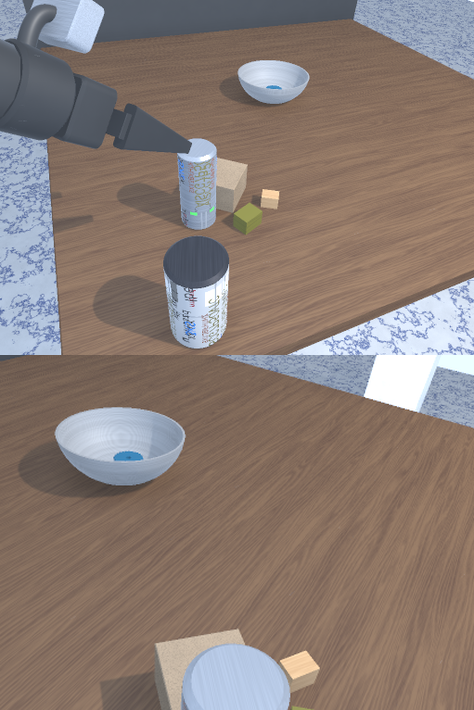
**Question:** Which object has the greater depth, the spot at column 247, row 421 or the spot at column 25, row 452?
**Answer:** the spot at column 247, row 421

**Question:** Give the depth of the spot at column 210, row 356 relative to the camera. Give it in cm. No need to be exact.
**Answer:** 111 centimeters

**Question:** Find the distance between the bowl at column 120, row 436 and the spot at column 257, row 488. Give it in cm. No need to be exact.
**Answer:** 22 centimeters

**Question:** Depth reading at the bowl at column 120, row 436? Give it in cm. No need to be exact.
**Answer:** 65 centimeters

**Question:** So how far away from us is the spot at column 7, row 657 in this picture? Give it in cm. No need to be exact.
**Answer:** 35 centimeters

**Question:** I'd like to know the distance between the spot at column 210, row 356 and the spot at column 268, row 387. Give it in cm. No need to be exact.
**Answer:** 22 centimeters

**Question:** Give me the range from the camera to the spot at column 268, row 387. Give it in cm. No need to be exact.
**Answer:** 97 centimeters

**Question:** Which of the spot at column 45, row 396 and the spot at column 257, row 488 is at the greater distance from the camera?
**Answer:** the spot at column 45, row 396

